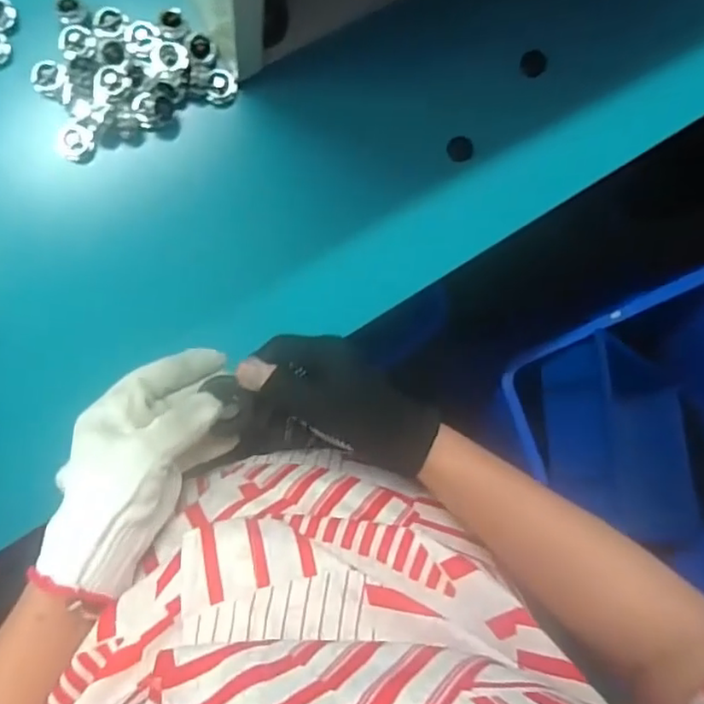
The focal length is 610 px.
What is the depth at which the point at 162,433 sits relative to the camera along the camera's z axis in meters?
0.346

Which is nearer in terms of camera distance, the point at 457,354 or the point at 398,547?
the point at 398,547

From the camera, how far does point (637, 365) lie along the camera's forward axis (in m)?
1.212

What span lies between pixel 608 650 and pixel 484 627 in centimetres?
9.6

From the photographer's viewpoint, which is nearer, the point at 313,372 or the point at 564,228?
the point at 313,372

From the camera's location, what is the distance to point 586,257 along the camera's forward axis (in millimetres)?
2190

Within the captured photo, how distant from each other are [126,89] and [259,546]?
365mm

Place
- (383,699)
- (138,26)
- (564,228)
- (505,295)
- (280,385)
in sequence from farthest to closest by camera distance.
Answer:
(505,295) > (564,228) > (138,26) > (280,385) > (383,699)

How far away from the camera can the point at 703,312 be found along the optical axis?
48.35 inches

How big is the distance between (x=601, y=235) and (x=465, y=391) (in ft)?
2.337

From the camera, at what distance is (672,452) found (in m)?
1.303

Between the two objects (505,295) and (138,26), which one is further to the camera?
(505,295)

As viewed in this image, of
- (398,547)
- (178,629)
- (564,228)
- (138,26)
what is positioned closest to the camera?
(178,629)

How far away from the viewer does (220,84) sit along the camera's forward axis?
48.3cm

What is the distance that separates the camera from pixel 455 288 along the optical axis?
7.559 feet

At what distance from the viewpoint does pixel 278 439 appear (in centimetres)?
40.9

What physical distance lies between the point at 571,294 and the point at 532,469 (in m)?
1.408

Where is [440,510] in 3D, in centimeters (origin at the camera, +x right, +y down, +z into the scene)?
(5.7, 10.4, 40.5)

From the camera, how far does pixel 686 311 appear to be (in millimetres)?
1264

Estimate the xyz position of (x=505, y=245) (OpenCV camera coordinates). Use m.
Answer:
(0.554, -0.391, 2.275)

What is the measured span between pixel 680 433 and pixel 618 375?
0.772ft

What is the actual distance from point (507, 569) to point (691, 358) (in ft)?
3.652

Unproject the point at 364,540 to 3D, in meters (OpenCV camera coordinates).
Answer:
(0.006, 0.105, 0.341)
